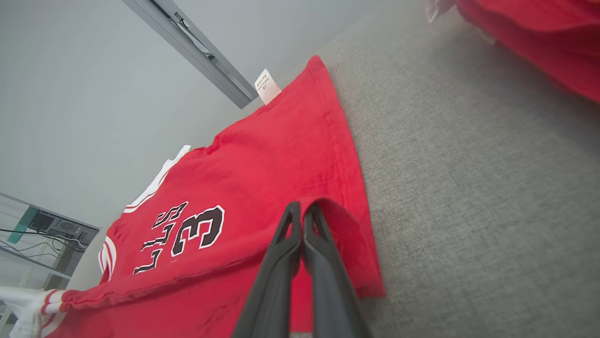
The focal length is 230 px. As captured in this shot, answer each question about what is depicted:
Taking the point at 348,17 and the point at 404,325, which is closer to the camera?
the point at 404,325

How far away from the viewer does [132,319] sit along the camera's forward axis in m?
0.214

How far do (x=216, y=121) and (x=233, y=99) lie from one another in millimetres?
93

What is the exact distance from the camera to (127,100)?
0.640m

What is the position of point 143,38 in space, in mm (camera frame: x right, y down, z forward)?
(-367, -350, 529)

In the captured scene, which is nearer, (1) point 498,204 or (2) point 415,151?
(1) point 498,204

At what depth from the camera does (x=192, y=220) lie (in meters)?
0.251

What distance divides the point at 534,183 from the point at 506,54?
9.3 centimetres

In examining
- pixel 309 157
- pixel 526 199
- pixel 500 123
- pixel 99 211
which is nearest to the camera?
pixel 526 199

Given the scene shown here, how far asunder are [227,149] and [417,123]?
21.4cm

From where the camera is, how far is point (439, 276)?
106 mm

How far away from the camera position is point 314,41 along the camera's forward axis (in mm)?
563

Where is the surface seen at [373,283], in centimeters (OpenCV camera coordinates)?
(3.7, 4.9, 11.6)

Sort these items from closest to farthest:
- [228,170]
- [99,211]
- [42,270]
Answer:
[228,170] < [99,211] < [42,270]

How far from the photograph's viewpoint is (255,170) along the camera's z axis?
22.3cm

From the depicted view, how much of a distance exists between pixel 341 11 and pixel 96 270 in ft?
2.396

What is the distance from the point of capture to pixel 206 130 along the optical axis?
0.734 meters

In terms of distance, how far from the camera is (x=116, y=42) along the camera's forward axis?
52.9 cm

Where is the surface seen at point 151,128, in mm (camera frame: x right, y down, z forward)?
(-460, -182, 712)

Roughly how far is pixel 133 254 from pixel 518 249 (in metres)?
0.372

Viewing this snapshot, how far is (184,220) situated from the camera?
0.858ft

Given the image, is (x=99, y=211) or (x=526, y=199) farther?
(x=99, y=211)

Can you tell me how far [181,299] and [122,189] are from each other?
951mm
